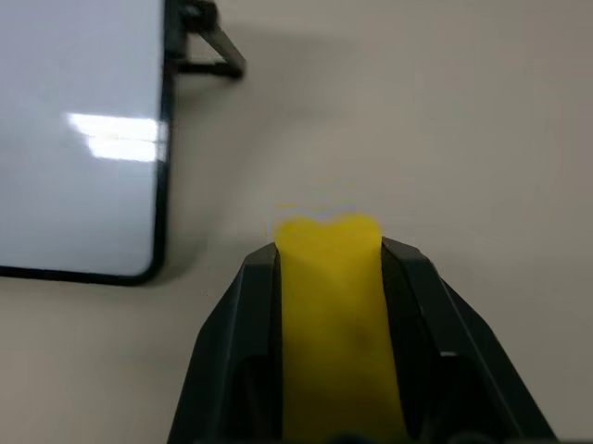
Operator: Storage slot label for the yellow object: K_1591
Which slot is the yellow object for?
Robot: K_1591
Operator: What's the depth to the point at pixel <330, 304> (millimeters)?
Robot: 87
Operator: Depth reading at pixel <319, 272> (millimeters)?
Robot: 91
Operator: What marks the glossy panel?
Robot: A bright white reflection
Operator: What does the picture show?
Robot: A yellow object sits between two black gripper fingers above a pale surface, with a black-edged light panel at the left.
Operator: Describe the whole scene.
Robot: Black gripper fingers reach in from the bottom with a yellow object between them. A glossy, light grey panel with a black edge lies at the upper left, with a black part sticking out beside it. The rest of the view is a plain beige surface.
